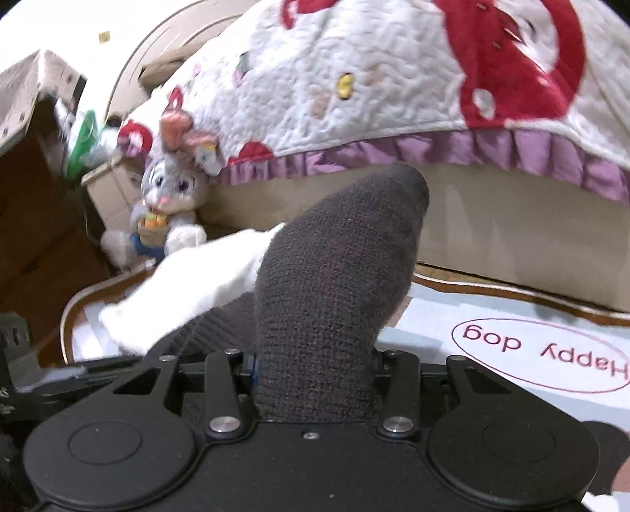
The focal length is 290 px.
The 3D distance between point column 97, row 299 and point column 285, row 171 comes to 0.587 meters.
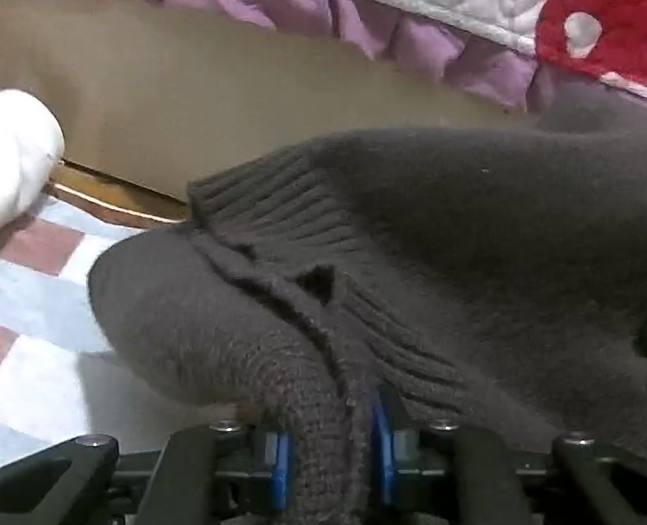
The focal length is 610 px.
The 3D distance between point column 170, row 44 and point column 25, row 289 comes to 0.235 meters.
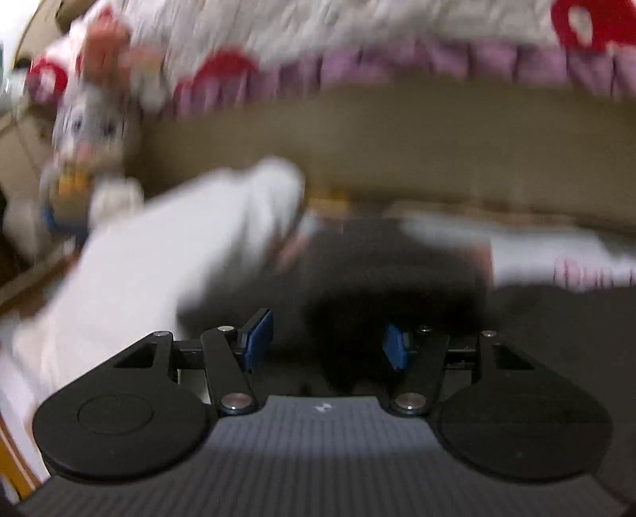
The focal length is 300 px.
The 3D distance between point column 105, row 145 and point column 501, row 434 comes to 0.649 meters.
